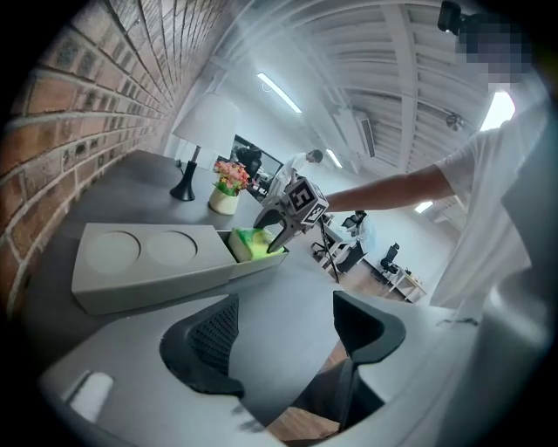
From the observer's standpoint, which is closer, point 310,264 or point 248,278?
point 248,278

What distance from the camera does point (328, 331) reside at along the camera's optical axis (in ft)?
0.886

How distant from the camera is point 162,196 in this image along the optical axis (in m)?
0.355

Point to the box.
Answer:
(147,261)

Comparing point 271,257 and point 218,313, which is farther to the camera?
point 271,257

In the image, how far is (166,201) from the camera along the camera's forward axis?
35.2 centimetres

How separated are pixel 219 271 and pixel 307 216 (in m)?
0.200

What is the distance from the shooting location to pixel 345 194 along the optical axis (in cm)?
33.3

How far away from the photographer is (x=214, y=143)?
322 millimetres

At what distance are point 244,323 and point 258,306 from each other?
50 millimetres

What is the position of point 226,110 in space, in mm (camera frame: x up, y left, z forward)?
(334, 158, 300)

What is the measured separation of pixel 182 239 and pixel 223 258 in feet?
0.265

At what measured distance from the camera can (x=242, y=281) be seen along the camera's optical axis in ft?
0.927

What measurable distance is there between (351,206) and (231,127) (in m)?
0.431

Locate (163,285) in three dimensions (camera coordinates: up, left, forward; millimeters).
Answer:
(-82, 156, 133)

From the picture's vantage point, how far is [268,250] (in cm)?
32.5

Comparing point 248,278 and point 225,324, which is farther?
point 248,278

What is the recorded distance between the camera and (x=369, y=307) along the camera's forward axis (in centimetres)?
6.5
